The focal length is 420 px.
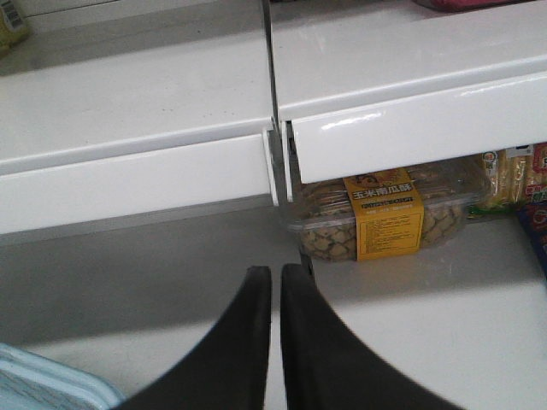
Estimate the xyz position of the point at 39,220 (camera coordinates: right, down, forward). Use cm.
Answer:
(-11.7, 1.5, 21.3)

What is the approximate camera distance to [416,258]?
0.51 m

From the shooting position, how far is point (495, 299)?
0.45 meters

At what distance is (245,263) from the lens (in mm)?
561

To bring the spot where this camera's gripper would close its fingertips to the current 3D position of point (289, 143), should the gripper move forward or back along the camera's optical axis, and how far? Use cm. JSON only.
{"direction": "forward", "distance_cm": 7.8}

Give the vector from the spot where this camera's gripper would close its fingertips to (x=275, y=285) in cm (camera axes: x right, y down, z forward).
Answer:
(0.1, 8.8, 40.1)

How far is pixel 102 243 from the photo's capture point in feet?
2.12

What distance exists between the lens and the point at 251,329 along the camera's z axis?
0.273 feet

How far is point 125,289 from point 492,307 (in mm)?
437

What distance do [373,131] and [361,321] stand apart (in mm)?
321

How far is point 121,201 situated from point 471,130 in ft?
0.54

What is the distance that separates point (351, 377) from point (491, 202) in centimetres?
53.7

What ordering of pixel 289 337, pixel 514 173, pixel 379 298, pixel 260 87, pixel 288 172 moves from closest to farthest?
pixel 289 337 < pixel 288 172 < pixel 260 87 < pixel 379 298 < pixel 514 173

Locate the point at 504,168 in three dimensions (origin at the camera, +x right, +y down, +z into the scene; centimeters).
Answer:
(28.0, -2.6, 52.2)

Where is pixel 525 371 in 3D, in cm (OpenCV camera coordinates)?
(22.5, 16.4, 38.4)

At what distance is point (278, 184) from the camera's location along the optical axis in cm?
20.6

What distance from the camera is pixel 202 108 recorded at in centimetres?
22.5

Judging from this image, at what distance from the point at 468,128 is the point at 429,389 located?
0.29m

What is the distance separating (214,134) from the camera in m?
0.20

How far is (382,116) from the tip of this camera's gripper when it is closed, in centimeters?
9.7

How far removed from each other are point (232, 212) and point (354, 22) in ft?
1.33

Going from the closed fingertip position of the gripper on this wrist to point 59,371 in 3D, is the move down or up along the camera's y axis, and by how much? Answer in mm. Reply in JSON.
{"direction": "down", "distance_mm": 87}

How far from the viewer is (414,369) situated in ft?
1.32

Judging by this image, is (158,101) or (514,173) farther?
(514,173)

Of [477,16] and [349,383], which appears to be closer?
[349,383]

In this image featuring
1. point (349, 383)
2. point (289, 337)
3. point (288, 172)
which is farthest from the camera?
point (288, 172)

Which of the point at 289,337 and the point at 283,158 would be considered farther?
the point at 283,158
